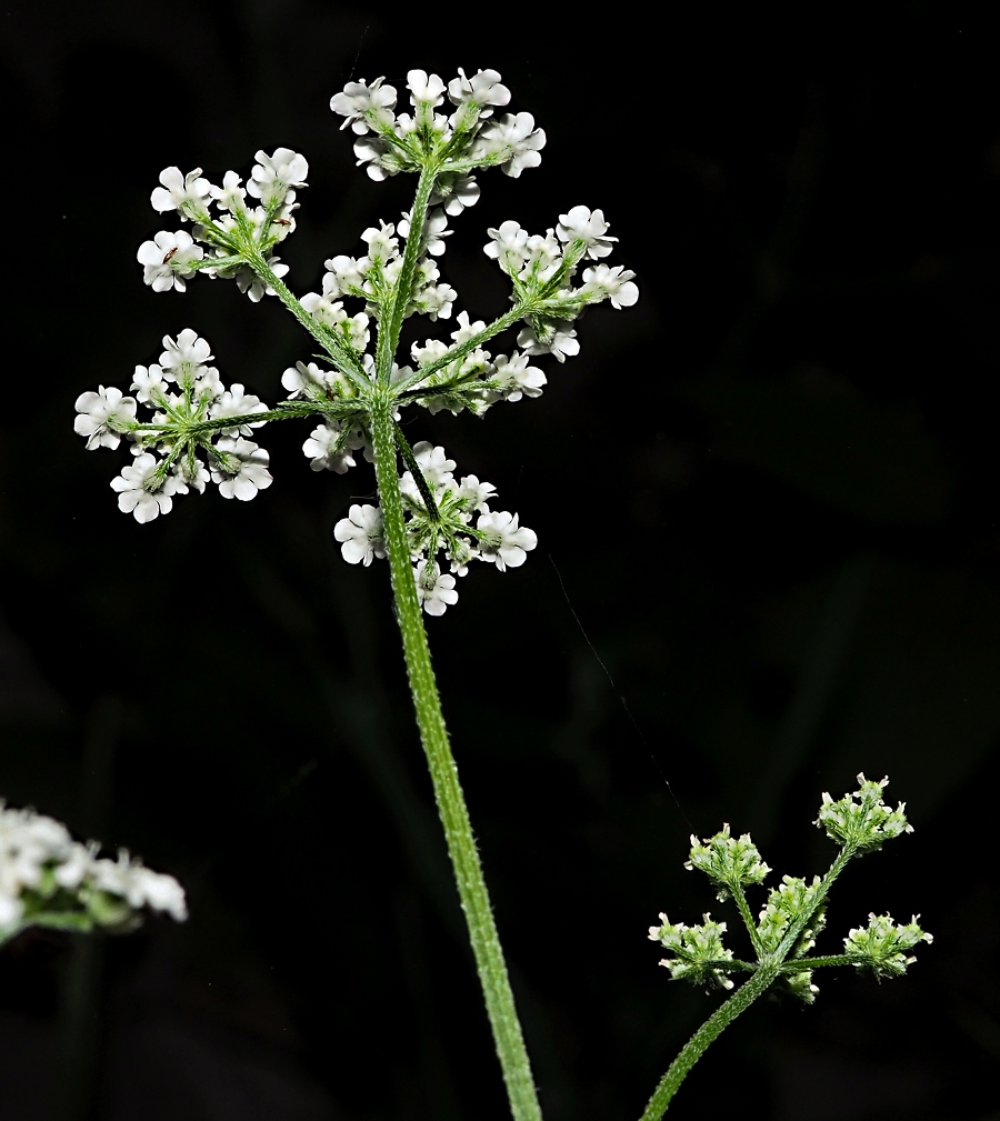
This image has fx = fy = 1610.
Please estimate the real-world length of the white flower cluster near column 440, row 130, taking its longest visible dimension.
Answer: 1.0 cm
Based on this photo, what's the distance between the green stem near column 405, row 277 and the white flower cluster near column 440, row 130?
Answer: 0.8 cm
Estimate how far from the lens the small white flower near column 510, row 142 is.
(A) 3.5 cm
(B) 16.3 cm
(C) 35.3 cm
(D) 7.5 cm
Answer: (D)
